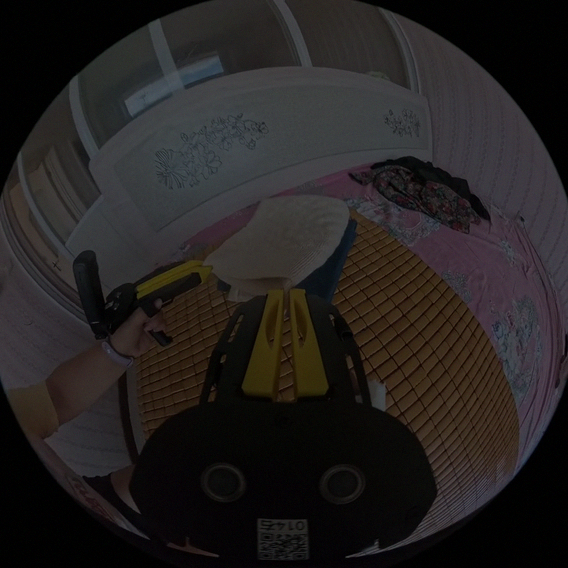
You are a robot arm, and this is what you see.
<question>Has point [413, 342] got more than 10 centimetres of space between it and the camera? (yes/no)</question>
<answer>Yes.</answer>
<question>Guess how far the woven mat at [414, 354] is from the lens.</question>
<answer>Approximately 21.9 centimetres.</answer>
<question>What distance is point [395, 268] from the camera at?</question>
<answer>Approximately 32.2 centimetres.</answer>
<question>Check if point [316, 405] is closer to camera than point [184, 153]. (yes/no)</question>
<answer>Yes.</answer>
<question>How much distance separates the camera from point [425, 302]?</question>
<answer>Approximately 26.4 centimetres.</answer>
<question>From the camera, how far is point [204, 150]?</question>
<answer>Approximately 41.0 centimetres.</answer>
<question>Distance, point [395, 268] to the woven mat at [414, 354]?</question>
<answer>Approximately 19.0 centimetres.</answer>
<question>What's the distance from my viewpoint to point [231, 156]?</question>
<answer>Approximately 46.0 centimetres.</answer>
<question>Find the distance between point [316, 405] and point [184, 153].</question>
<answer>Approximately 69.9 centimetres.</answer>
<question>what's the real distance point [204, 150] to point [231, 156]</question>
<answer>Approximately 9.9 centimetres.</answer>
